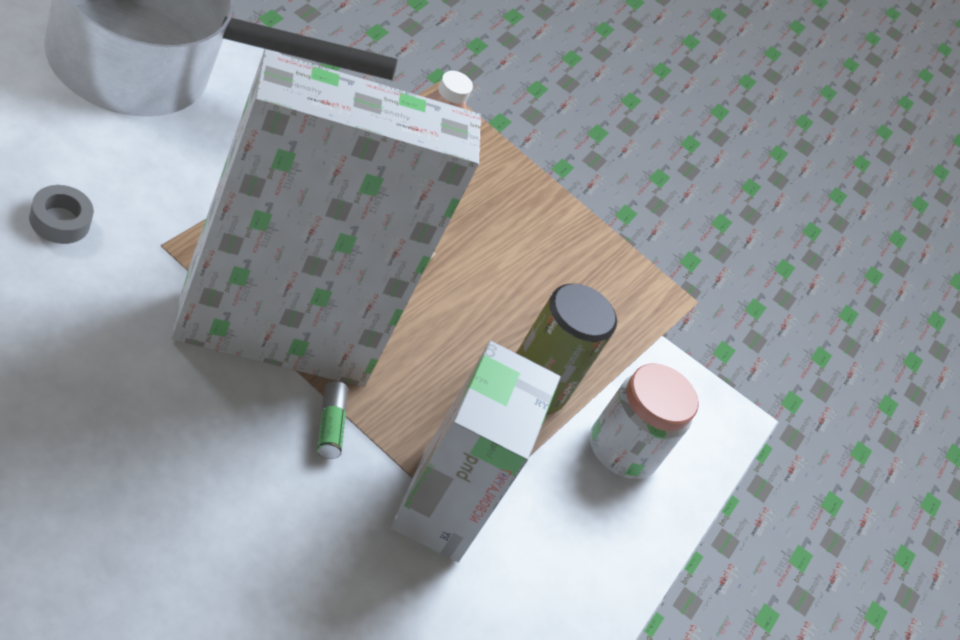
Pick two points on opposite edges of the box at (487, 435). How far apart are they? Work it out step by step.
Real size ≈ 18.4 cm
Endpoints: (424, 544), (531, 362)
Apparent size = √((531 - 424)² + (544 - 362)²) = 211 px
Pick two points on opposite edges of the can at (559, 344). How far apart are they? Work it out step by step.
Real size ≈ 6.4 cm
Endpoints: (532, 326), (591, 365)
Apparent size = √((591 - 532)² + (365 - 326)²) = 71 px
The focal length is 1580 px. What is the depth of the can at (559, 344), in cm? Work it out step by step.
Depth = focal length × real size / apparent size = 1580 × 6.4 / 71 = 142.4 cm
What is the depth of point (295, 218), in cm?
126.8
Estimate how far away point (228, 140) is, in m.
1.567
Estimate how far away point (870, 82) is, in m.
3.644
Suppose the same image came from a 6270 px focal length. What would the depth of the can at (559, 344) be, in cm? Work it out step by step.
Depth = focal length × real size / apparent size = 6270 × 6.4 / 71 = 565.2 cm
